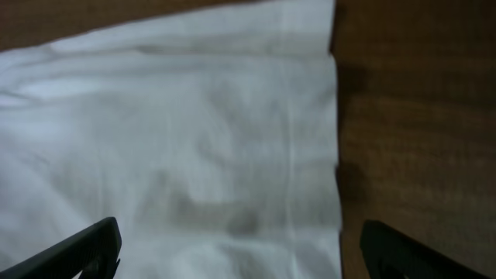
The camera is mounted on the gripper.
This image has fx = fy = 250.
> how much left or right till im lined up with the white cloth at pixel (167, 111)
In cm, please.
5 centimetres left, approximately.
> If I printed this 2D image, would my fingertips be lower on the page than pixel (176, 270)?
No.
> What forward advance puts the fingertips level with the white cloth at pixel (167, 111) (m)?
The white cloth at pixel (167, 111) is 0.08 metres ahead.
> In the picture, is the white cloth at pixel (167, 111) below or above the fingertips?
The white cloth at pixel (167, 111) appears above the fingertips in the picture.
